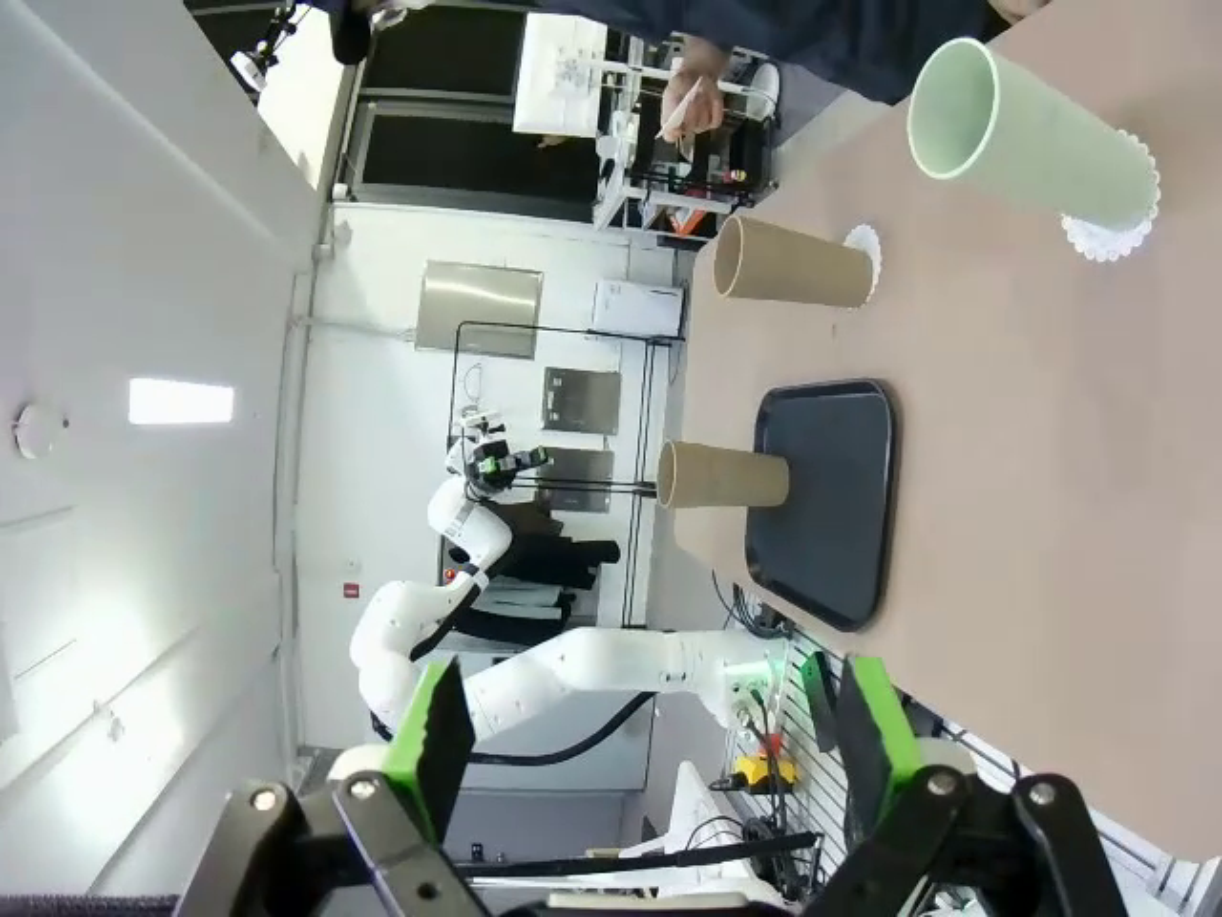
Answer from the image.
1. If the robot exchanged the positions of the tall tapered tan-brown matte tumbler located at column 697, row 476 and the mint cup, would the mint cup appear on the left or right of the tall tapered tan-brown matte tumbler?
left
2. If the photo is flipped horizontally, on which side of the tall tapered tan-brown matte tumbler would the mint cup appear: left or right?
left
